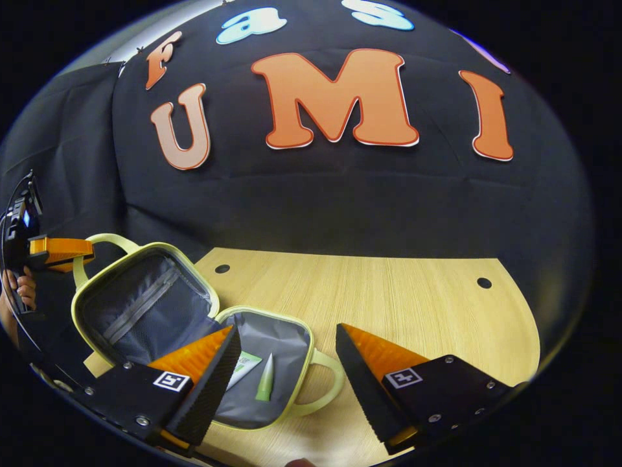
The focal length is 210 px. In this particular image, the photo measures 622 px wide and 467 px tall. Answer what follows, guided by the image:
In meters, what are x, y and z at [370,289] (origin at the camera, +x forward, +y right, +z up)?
(0.510, 0.154, -0.155)

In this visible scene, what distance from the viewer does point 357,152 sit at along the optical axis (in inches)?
17.77

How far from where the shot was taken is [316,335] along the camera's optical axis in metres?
0.391

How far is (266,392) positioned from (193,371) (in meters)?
0.275

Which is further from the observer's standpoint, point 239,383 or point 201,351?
point 239,383

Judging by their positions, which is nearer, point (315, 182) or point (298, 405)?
point (298, 405)

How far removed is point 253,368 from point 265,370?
0.102ft

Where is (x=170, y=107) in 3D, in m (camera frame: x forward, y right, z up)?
(0.430, -0.390, 0.452)

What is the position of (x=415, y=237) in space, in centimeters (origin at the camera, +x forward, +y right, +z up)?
(56.3, 30.1, -0.6)

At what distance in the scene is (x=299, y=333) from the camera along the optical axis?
34.5cm

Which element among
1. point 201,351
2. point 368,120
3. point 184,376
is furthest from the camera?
point 368,120

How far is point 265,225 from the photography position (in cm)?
64.8

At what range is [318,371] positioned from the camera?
0.305 metres

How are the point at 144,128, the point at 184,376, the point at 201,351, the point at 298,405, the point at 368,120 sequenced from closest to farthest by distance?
the point at 184,376
the point at 201,351
the point at 298,405
the point at 368,120
the point at 144,128

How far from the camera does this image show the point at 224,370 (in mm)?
92

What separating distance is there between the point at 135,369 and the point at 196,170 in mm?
647

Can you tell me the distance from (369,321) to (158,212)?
845 millimetres

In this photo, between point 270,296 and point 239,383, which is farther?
point 270,296

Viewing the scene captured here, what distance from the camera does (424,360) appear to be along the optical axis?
0.278 ft

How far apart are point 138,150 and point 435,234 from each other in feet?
3.317

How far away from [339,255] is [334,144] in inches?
14.67

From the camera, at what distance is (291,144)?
1.541 ft

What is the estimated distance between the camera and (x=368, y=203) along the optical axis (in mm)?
531
